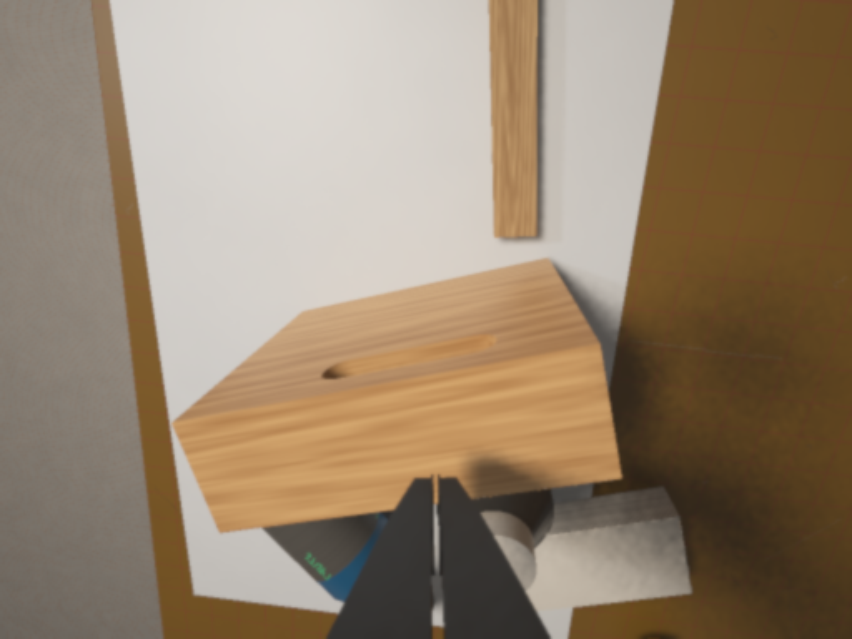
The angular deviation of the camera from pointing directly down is 19 deg.
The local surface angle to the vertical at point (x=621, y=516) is 1 deg.
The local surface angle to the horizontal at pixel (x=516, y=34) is 0 deg.
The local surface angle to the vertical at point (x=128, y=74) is 89 deg.
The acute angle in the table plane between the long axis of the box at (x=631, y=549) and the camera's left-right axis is 16 deg.
